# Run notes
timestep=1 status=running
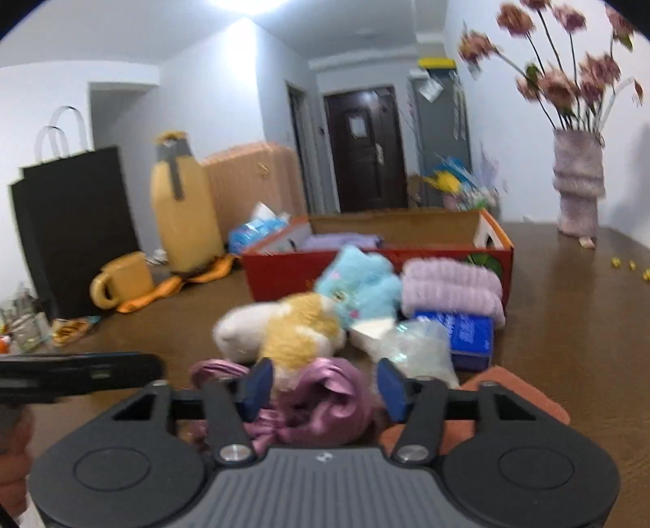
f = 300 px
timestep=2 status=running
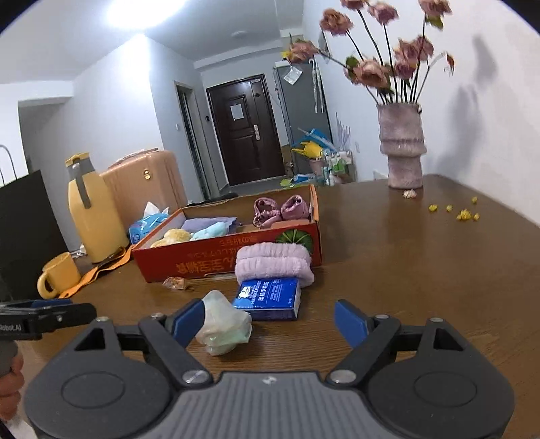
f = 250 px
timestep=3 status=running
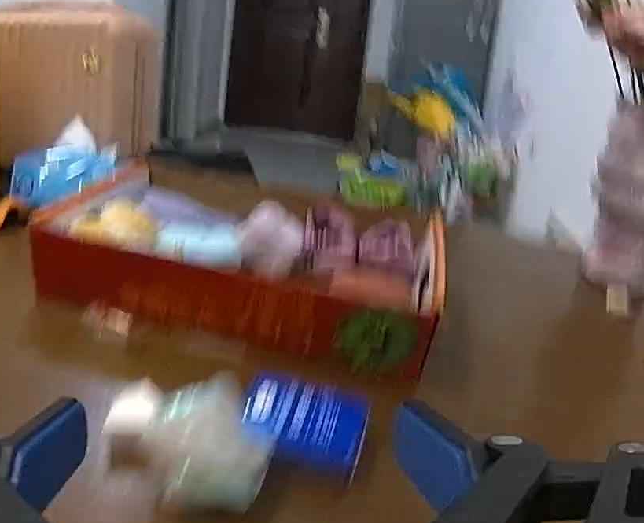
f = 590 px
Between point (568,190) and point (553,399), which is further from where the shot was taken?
Probably point (568,190).

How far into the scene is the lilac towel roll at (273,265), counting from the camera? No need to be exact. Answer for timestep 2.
Roughly 12 inches.

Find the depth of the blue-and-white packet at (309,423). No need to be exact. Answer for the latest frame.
It's about 13 inches away.

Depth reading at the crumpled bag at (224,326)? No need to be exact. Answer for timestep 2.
The crumpled bag at (224,326) sits about 9 inches away.

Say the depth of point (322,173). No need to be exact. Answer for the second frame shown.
99 inches or so.

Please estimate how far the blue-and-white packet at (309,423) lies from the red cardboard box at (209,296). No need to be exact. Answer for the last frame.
Straight line: 5 inches.

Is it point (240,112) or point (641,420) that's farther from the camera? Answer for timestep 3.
Point (240,112) is deeper.

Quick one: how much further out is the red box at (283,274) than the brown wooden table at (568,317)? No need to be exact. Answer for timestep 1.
It's 4 inches farther away.

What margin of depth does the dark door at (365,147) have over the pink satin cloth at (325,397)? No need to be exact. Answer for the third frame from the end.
162 inches behind.

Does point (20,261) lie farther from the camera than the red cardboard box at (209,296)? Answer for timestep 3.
Yes

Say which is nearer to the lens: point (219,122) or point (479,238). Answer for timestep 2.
That's point (479,238).

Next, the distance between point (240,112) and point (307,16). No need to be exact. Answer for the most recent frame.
It's about 39 inches.

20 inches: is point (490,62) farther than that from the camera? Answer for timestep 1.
Yes

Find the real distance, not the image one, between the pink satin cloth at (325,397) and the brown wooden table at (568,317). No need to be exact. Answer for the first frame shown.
Roughly 11 inches.

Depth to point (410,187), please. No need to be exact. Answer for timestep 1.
163 inches or so.

